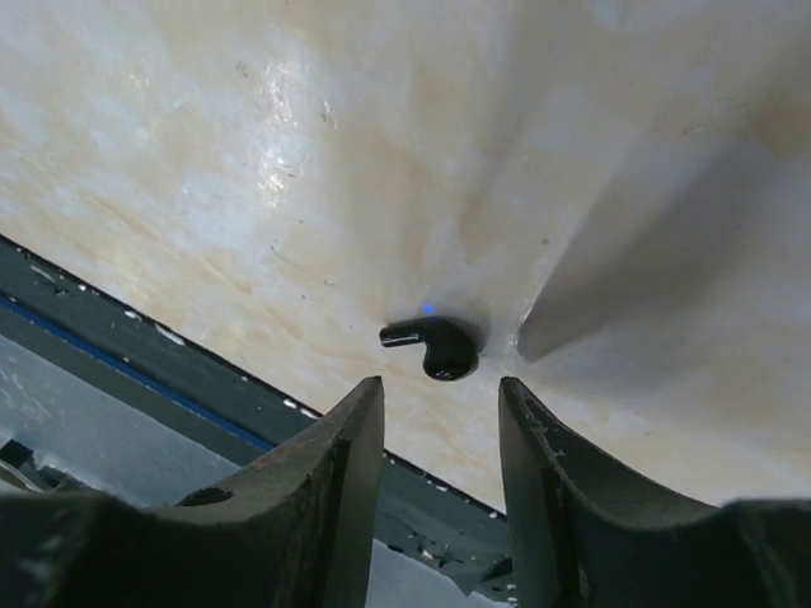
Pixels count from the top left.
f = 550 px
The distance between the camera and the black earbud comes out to 14.6 centimetres.
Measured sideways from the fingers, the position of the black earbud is 0.2 centimetres to the right.
